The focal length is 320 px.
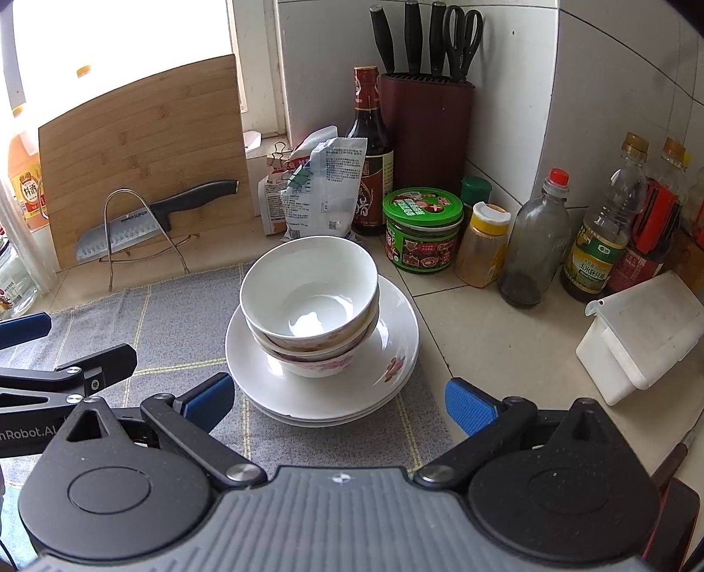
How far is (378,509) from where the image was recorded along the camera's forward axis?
45mm

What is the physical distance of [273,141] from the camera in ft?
1.67

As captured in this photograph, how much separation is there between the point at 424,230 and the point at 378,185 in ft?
0.32

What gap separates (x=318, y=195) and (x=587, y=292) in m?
0.38

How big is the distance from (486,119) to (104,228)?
1.798 ft

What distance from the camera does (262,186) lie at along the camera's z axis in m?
0.45

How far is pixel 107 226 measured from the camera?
376 mm

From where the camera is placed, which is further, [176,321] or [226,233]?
[226,233]

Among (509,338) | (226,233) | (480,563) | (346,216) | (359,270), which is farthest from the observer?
(226,233)

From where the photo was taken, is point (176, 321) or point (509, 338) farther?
point (176, 321)

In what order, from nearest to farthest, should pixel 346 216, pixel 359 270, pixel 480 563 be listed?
pixel 480 563 → pixel 359 270 → pixel 346 216

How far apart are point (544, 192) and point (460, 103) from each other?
0.17 meters

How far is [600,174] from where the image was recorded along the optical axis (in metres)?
0.28

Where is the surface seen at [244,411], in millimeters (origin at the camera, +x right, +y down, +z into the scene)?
(-91, 103, 288)

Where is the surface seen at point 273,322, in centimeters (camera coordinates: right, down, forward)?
(-5.5, 1.7, 26.3)

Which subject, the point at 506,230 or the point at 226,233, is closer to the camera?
the point at 506,230

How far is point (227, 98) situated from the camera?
0.35 metres

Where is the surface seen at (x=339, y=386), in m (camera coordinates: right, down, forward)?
(-0.002, 0.074, 0.280)

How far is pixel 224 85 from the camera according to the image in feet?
1.14

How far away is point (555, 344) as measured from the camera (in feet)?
1.04

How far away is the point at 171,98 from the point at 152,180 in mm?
119

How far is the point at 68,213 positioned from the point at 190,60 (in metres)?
0.36

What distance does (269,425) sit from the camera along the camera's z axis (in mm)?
277
